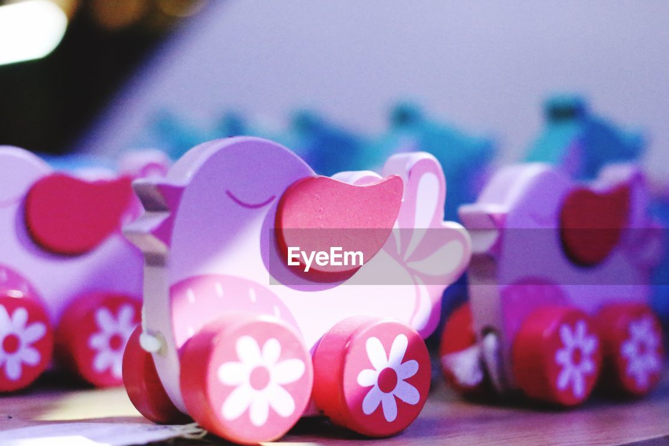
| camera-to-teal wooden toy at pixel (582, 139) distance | 64.9 centimetres |
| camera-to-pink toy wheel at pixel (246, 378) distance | 39.3 centimetres |
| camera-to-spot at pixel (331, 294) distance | 43.5 centimetres |
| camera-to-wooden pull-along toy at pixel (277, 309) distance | 42.1 centimetres |
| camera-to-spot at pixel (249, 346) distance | 39.3 centimetres |
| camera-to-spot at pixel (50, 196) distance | 53.1 centimetres |
